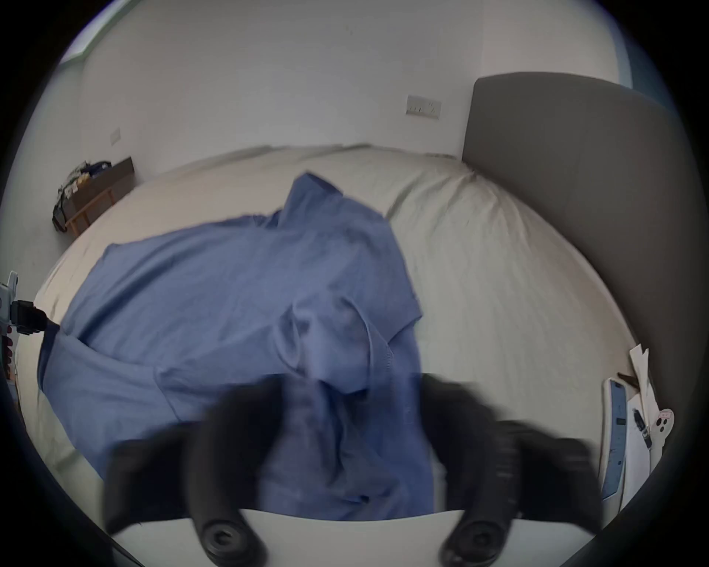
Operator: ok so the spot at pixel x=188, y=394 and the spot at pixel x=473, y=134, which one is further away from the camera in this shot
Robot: spot at pixel x=473, y=134
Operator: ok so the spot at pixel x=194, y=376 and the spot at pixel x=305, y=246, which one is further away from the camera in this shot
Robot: spot at pixel x=305, y=246
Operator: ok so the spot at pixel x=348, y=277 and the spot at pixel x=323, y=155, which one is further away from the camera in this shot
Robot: spot at pixel x=323, y=155
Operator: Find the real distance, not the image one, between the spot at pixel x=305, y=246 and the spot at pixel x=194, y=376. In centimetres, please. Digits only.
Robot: 19.4
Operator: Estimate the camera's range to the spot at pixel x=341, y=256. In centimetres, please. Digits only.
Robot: 23.6
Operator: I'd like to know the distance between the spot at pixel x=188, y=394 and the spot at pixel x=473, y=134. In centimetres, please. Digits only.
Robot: 126.5
